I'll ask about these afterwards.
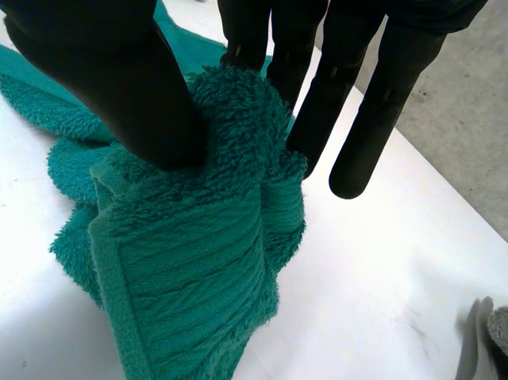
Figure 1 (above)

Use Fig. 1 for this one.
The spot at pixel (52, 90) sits 220 mm from the camera.
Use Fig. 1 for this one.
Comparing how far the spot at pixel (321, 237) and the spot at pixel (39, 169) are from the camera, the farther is the spot at pixel (321, 237).
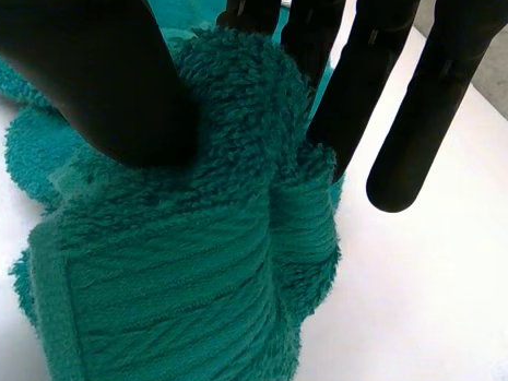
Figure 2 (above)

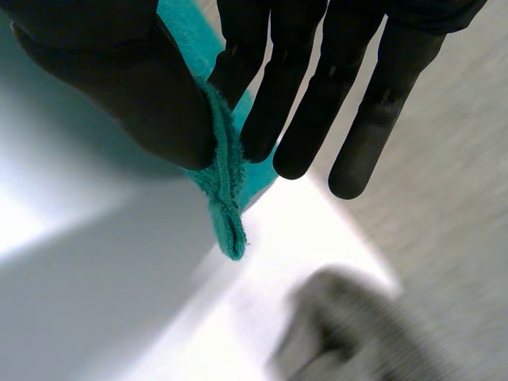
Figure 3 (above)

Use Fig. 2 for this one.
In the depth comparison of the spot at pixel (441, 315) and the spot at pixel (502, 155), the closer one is the spot at pixel (441, 315).
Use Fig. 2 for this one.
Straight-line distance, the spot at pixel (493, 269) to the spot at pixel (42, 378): 324 mm.
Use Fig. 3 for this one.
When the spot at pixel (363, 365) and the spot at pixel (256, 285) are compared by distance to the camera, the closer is the spot at pixel (363, 365).
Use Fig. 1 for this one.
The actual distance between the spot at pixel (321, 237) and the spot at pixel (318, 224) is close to 15 mm.
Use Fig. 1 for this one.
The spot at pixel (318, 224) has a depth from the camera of 315 mm.
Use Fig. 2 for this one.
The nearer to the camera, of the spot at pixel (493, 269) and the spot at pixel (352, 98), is the spot at pixel (352, 98).
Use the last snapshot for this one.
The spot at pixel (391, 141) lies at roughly 541 mm from the camera.
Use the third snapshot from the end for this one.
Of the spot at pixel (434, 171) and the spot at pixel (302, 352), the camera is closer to the spot at pixel (302, 352).
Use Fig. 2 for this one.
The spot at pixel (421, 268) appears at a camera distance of 297 mm.
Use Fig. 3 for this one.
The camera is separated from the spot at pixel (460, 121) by 492 mm.
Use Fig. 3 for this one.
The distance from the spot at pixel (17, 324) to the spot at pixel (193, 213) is 158 mm.
